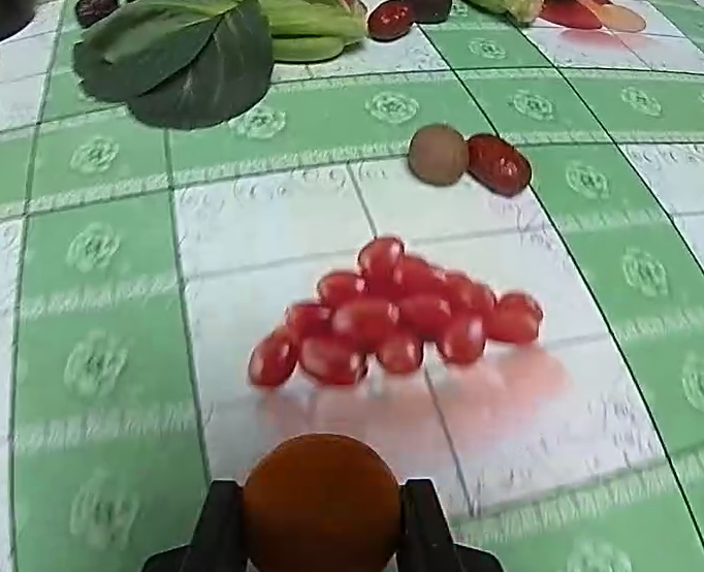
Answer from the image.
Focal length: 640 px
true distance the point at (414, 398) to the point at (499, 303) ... 47 mm
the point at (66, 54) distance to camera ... 297 mm
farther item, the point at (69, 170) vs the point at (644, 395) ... The point at (69, 170)
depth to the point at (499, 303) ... 208 mm
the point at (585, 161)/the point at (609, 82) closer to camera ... The point at (585, 161)
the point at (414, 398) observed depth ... 184 mm
